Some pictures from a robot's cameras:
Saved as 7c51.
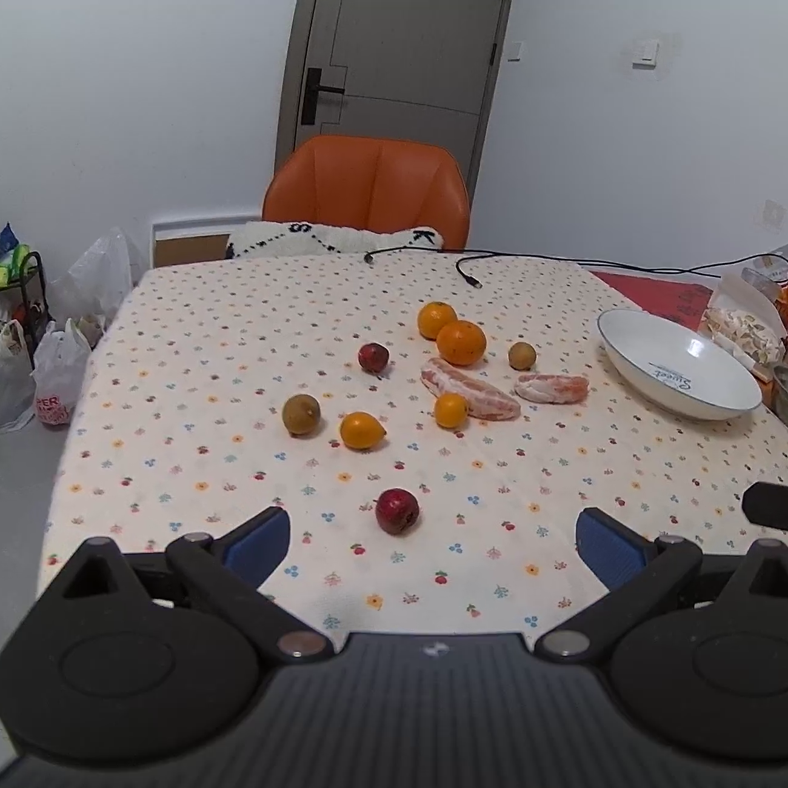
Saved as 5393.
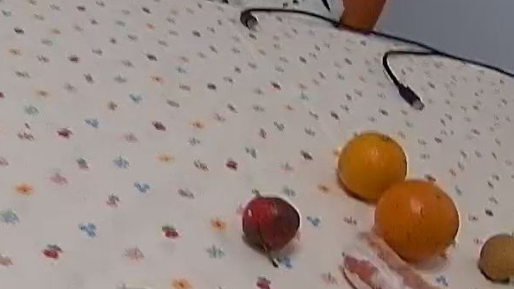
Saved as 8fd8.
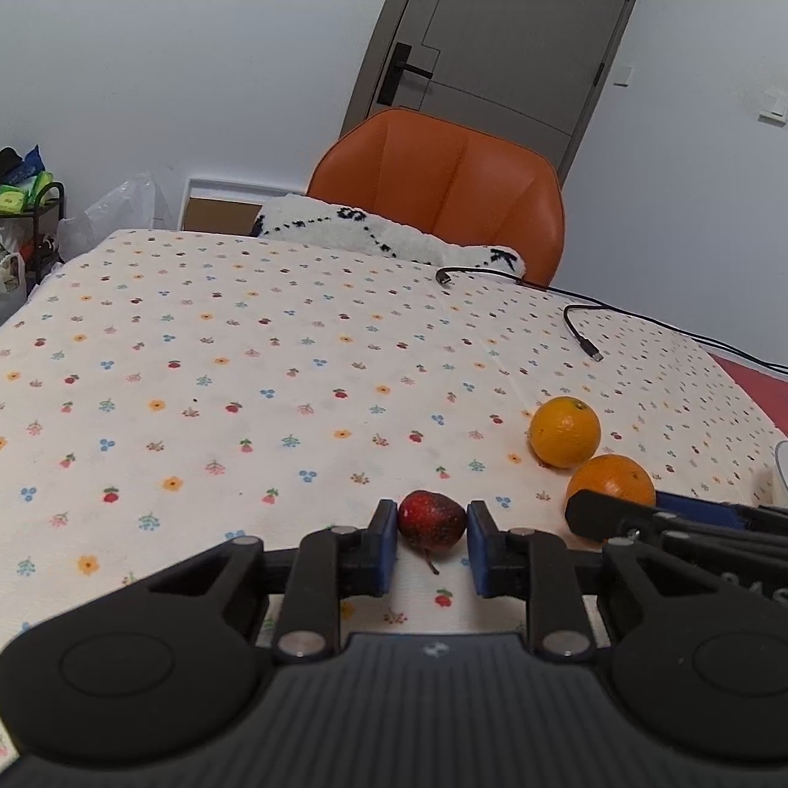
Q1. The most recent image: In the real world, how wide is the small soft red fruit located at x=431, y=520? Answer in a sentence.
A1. Side to side, the width of the small soft red fruit located at x=431, y=520 is about 1.0 inches.

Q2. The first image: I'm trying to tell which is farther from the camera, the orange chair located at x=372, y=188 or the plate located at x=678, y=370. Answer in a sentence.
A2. Between the orange chair located at x=372, y=188 and the plate located at x=678, y=370, the greater distance from the camera belongs to the orange chair.

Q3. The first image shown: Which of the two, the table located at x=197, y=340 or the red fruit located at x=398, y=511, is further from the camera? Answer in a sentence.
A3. Of the table located at x=197, y=340 and the red fruit located at x=398, y=511, the one farther from the camera is the table.

